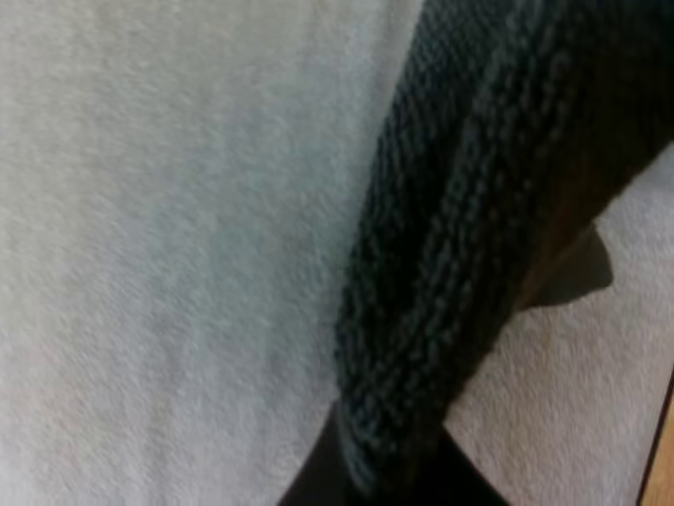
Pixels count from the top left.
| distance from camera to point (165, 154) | 37.6 cm |
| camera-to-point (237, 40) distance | 34.7 cm |
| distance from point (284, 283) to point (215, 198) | 6.3 cm |
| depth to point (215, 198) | 37.3 cm |
